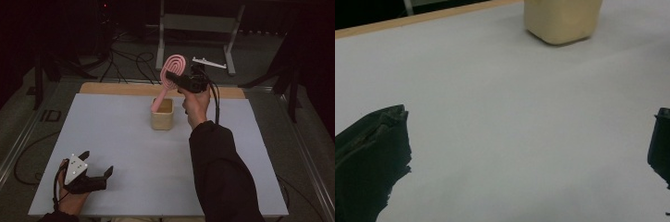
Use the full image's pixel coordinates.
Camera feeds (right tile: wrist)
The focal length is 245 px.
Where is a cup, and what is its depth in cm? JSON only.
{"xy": [563, 6], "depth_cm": 28.3}
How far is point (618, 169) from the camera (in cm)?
17.7
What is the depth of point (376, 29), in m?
0.420
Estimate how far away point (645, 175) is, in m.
0.173
